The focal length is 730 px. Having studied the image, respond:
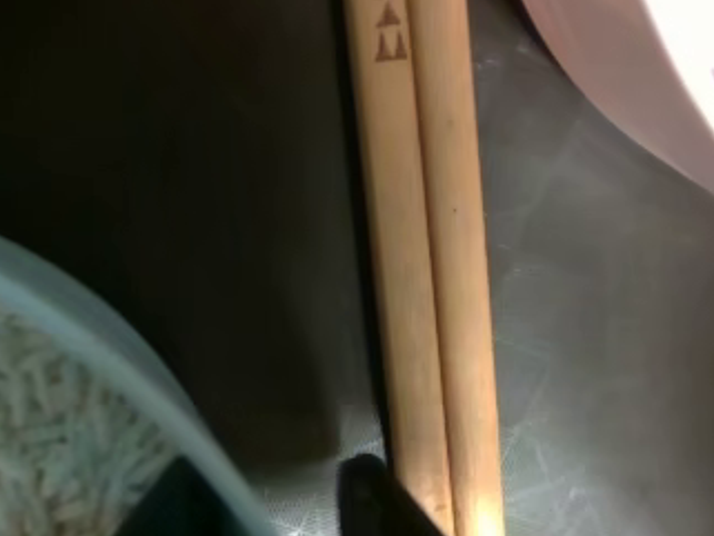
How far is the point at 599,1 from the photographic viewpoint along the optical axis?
63 millimetres

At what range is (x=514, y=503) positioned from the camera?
11.5cm

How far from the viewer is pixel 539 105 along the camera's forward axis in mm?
101

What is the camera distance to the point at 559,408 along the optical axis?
113 millimetres

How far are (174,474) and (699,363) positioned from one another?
0.261 feet

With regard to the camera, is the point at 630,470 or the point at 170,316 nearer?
the point at 170,316

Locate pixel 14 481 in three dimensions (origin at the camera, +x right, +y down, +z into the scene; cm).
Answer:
(-4.3, 2.7, 8.6)

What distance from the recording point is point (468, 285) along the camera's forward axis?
0.330 ft

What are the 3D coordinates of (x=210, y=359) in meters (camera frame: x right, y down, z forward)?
(-0.020, 0.013, 0.099)

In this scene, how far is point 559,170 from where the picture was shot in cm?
10.4

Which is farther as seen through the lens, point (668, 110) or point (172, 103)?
point (172, 103)

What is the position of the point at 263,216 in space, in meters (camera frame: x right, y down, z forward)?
(-0.013, -0.007, 0.096)

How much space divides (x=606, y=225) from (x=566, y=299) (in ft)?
0.039

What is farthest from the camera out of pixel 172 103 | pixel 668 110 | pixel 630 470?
pixel 630 470

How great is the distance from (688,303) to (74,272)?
88 millimetres

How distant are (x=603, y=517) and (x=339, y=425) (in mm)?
46

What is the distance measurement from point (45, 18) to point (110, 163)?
0.019m

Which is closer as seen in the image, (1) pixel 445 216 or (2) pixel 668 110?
(2) pixel 668 110

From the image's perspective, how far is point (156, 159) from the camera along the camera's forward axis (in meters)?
0.091

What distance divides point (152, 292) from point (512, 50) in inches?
2.29

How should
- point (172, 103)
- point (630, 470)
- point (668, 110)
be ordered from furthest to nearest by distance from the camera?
1. point (630, 470)
2. point (172, 103)
3. point (668, 110)

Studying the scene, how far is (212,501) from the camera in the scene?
8.6 cm

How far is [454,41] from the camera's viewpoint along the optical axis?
93mm
